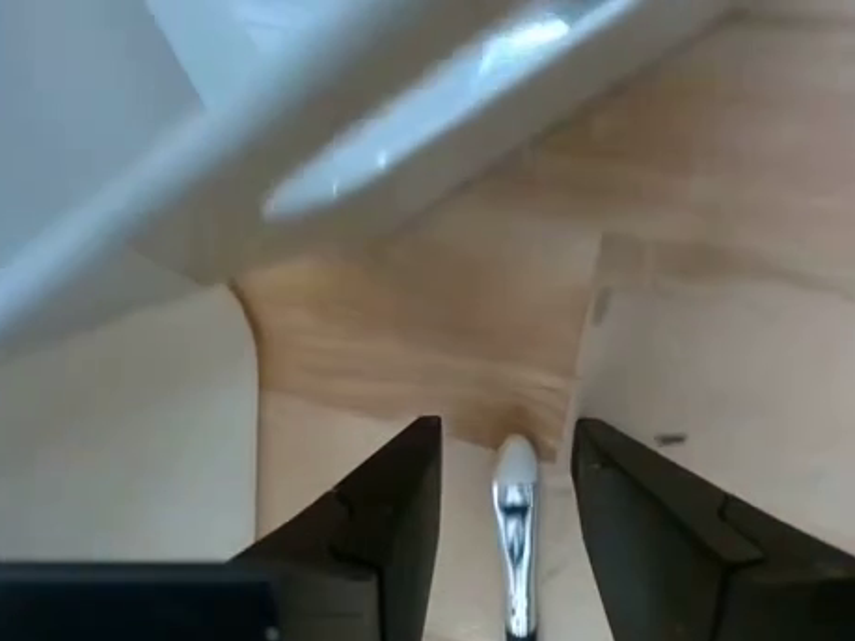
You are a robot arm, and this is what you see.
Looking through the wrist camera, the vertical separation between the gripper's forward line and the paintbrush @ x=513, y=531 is 2.2 cm down.
